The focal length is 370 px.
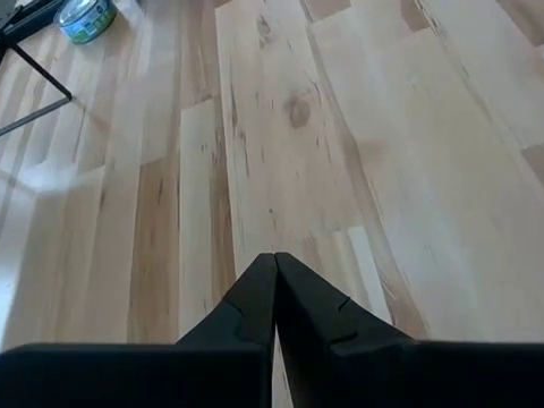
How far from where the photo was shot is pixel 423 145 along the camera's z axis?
24.0 centimetres

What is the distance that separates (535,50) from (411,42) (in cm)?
7.7

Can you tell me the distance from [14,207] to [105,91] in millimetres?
166

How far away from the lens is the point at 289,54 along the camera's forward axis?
329 mm

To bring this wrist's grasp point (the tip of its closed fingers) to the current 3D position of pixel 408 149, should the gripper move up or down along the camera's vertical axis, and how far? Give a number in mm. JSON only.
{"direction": "up", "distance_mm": 55}

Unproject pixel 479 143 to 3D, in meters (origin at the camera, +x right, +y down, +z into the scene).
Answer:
(0.123, -0.036, 0.228)

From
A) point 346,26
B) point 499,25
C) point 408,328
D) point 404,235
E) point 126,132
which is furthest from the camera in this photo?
point 126,132

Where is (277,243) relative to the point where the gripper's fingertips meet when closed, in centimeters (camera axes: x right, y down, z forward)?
(0.1, 0.6, 13.3)

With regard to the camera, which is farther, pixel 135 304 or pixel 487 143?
pixel 135 304

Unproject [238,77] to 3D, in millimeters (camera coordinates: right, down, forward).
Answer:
(-32, -117, 340)

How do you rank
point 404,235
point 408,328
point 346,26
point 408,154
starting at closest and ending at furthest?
1. point 408,328
2. point 404,235
3. point 408,154
4. point 346,26

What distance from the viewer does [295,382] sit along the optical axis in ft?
0.27

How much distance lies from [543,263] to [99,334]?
10.83 inches

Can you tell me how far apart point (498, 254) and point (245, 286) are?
16.7cm

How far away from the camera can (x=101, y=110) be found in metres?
0.40

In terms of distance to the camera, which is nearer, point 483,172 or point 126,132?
point 483,172

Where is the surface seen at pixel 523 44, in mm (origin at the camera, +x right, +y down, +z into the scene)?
(162, -103, 250)

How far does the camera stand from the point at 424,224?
0.708 feet

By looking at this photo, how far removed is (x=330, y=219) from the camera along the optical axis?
0.780 ft

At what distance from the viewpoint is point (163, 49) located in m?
0.41

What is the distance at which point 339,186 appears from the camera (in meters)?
0.25

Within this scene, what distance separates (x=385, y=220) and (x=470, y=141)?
71 millimetres

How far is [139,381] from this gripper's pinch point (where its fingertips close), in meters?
0.08

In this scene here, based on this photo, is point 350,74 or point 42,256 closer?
point 350,74

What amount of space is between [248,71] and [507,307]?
0.877ft

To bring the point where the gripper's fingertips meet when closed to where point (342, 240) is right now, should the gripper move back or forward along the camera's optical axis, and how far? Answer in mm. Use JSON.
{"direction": "forward", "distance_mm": 118}

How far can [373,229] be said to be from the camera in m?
0.23
